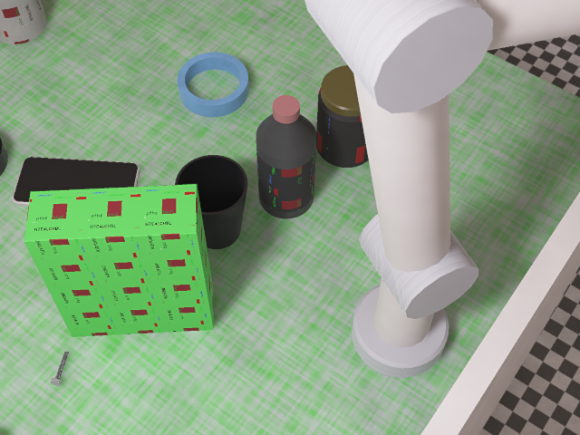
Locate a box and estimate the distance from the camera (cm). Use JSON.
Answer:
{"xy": [123, 258], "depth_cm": 83.4}

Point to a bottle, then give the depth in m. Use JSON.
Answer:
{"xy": [285, 159], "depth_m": 0.960}

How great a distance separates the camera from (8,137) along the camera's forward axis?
1.13 m

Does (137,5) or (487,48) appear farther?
(137,5)

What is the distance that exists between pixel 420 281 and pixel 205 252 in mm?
247

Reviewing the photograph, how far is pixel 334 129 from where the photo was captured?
1039mm

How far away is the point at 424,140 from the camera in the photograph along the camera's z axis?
59.1 centimetres

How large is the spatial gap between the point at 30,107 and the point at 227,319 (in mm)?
423

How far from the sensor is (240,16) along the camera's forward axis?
4.109ft

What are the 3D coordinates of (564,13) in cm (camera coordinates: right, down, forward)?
(16.8, -12.5, 52.5)

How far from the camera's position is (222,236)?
3.313 ft

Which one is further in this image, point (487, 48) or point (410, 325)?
point (410, 325)

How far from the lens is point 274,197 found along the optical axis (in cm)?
102.8

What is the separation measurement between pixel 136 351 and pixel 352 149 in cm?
35.9

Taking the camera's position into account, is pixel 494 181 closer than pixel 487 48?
No

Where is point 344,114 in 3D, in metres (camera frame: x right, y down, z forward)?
(0.065, -0.122, 1.015)

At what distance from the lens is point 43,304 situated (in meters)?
1.00

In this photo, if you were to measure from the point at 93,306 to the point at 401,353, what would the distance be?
1.103 feet

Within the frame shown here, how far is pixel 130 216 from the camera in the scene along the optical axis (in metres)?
0.81
